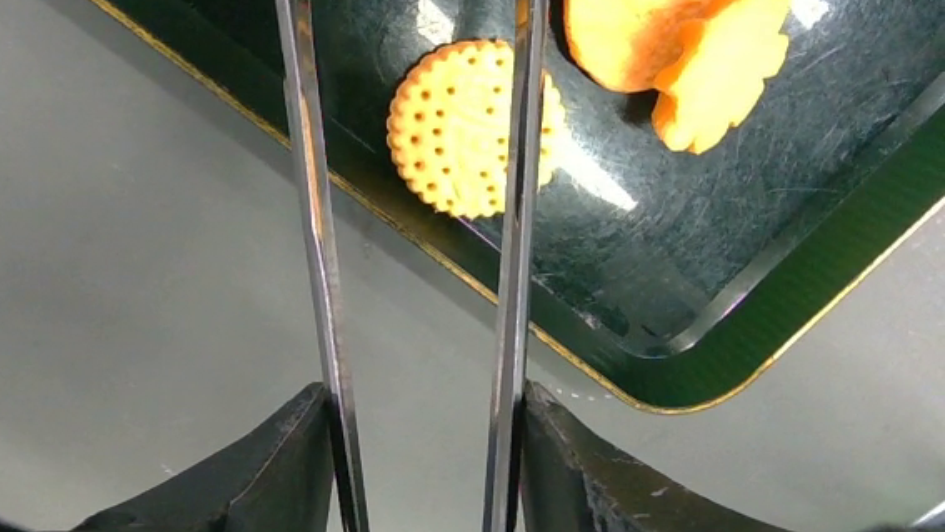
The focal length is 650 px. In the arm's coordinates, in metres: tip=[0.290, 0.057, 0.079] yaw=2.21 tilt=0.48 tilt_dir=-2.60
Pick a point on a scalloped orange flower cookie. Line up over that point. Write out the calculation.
Scalloped orange flower cookie: at (735, 47)
Spot straight below the gripper: (415, 297)
Gap right in the picture ≈ 0.081 m
Gap up in the picture ≈ 0.074 m
Picture right, in the arm's axes = (cos(yaw), sin(yaw)) = (cos(2.21), sin(2.21)) = (-0.597, 0.803)
Picture up, in the arm's axes = (-sin(yaw), cos(yaw)) = (-0.803, -0.597)
Move = gap right · picture right + gap up · picture up = 0.081 · (-0.597, 0.803) + 0.074 · (-0.803, -0.597) = (-0.108, 0.021) m
Goal = tip + move = (0.290, 0.057) + (-0.108, 0.021) = (0.182, 0.078) m
Length of the move = √((-0.108)² + 0.021²) = 0.110 m
Lined up to begin with (within 0.02 m)? 0.110 ≥ 0.02, so no
